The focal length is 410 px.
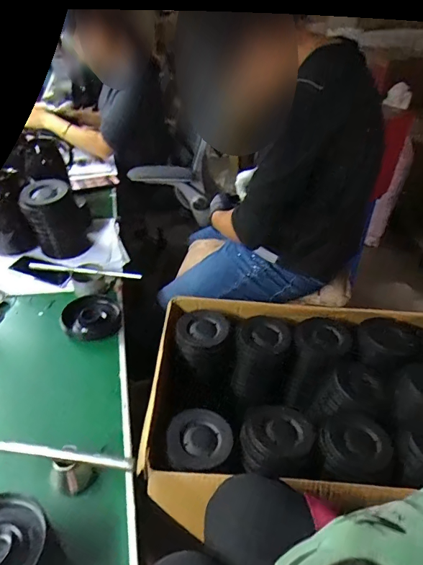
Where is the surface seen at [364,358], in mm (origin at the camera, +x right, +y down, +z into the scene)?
(303, 150, 814)

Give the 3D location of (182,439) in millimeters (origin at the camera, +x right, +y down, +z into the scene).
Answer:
(-49, 261, 685)

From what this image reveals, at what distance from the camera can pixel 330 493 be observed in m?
0.613

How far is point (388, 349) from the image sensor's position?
84.6cm

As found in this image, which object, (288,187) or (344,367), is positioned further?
(288,187)

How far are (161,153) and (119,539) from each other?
4.545 feet

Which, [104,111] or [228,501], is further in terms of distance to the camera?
[104,111]

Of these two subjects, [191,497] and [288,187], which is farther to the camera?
[288,187]

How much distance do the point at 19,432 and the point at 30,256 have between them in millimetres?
516

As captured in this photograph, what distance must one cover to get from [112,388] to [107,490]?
0.183 m

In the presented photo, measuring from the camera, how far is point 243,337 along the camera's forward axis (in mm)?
864

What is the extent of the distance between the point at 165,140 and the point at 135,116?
148 mm

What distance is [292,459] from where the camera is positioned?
0.655 meters

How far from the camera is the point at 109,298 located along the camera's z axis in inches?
36.58

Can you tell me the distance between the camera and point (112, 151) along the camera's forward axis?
158.6 cm

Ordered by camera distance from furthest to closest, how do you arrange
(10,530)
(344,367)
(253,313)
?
(253,313) → (344,367) → (10,530)

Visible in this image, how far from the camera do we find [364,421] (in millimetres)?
702

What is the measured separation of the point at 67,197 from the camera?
1.028 metres

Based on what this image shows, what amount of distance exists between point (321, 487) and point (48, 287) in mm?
724

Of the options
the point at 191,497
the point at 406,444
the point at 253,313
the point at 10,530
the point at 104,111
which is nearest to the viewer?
the point at 10,530

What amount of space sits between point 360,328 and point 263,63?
583 mm

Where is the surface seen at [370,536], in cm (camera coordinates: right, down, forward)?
(10.5, 16.7, 27.0)

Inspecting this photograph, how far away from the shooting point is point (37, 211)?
39.03 inches
